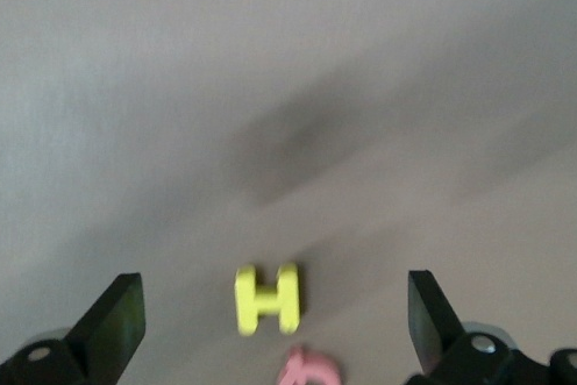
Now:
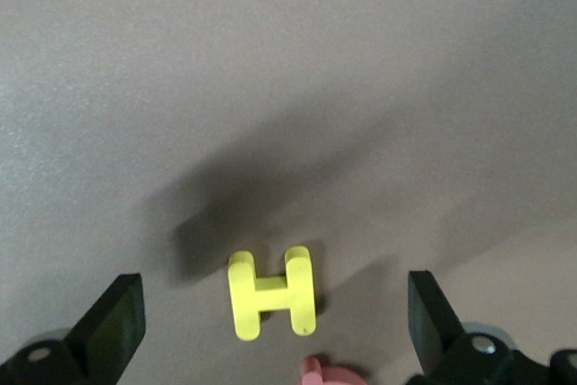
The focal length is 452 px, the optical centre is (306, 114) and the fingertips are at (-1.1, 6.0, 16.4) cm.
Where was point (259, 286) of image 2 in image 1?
[258, 290]
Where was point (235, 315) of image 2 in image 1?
[238, 311]
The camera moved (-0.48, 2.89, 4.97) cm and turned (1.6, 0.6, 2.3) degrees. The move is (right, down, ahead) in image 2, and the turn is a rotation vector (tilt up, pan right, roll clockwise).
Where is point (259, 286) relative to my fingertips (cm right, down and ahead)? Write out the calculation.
Match in image 1: (258, 290)
Lens distortion: small
With the camera's turn undone = (258, 290) rotated by (-1.6, -0.6, -2.3) degrees = (260, 307)
Disparity in y = 307 - 286 = 21 px
Pixels from centre = 307 - 114 = 193 px
Depth = (focal length * move down - pixels from centre * move ahead) / disparity = (452 * 2.89 - 193 * 4.97) / 21 = (1306.28 - 959.21) / 21 = 347.07 / 21 = 16.5 cm
Right of the camera = (x - centre x) * depth / focal length = (259 - 306) * 16.5 / 452 = -1.7 cm
Down from the camera = (y - centre y) * depth / focal length = (286 - 114) * 16.5 / 452 = 6.3 cm
From the fingertips = (right, down, depth) - fingertips = (-1.7, 6.3, 16.5) - (-1.1, 6.0, 16.4) = (-0.6, 0.3, 0.1) cm
Between the fingers? yes
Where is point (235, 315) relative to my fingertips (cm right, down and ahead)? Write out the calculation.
Match in image 1: (238, 311)
Lens distortion: small, but the point shifts too little to triangulate reliably
Depth ≈ 15.8 cm
Right of the camera = (x - centre x) * depth / focal length = (235 - 306) * 15.8 / 452 = -2.5 cm
Down from the camera = (y - centre y) * depth / focal length = (315 - 114) * 15.8 / 452 = 7.0 cm
From the fingertips = (right, down, depth) - fingertips = (-2.5, 7.0, 15.8) - (-1.1, 6.0, 16.4) = (-1.4, 1.0, -0.6) cm
Between the fingers? maybe
